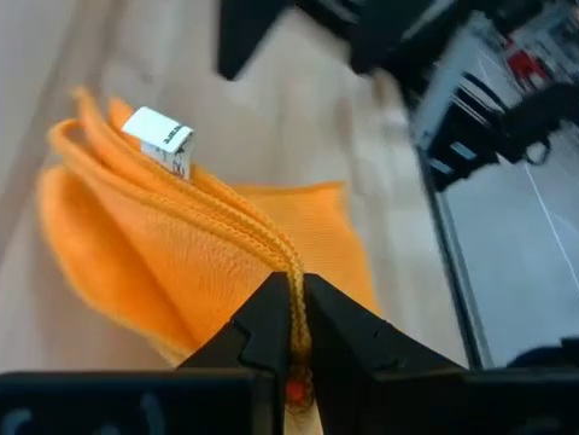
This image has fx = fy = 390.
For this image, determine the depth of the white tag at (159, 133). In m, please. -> 0.117 meters
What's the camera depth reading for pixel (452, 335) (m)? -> 0.316 meters
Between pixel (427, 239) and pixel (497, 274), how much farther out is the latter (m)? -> 2.075 meters
